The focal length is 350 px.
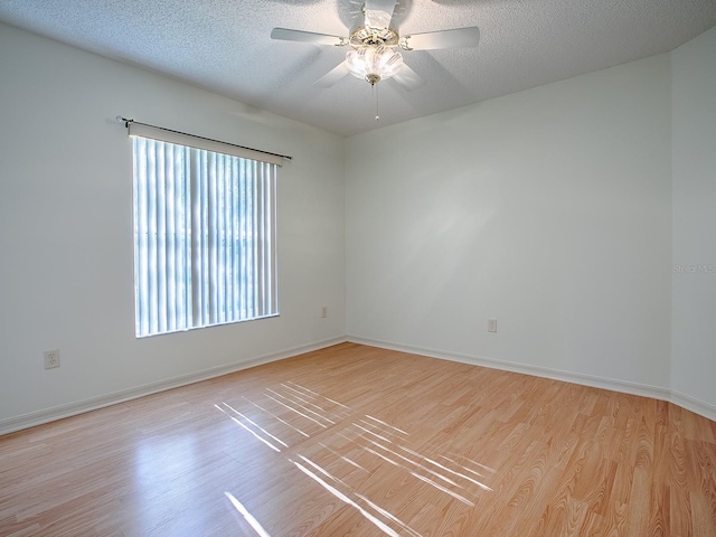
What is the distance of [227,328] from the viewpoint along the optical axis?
10.7ft

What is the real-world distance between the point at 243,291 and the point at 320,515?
229cm

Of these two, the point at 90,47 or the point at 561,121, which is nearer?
the point at 90,47

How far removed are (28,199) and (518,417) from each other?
3418mm

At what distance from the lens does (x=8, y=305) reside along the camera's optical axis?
7.06 feet

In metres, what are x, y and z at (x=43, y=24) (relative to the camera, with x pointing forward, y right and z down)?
(2.14, -1.90, -1.48)

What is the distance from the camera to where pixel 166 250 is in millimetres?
2828

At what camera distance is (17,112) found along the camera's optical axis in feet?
7.14

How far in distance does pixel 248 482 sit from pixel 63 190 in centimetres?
221

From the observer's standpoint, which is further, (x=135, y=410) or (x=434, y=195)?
(x=434, y=195)

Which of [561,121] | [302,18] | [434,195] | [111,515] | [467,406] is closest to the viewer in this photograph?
[111,515]

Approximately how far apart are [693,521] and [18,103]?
13.3 ft

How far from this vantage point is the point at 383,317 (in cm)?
416

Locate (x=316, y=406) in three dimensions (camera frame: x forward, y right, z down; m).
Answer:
(2.51, -0.30, 0.98)

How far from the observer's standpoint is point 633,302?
8.75 feet

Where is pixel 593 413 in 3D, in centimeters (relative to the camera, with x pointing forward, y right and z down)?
(236, 157, 97)

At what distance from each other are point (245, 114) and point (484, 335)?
311 centimetres

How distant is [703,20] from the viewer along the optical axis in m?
2.15

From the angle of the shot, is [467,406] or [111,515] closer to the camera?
[111,515]

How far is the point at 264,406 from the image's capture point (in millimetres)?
2516

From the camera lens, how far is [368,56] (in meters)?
2.07

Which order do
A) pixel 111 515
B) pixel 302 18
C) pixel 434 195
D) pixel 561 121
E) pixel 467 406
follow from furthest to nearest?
1. pixel 434 195
2. pixel 561 121
3. pixel 467 406
4. pixel 302 18
5. pixel 111 515

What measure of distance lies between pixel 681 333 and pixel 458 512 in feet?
7.10
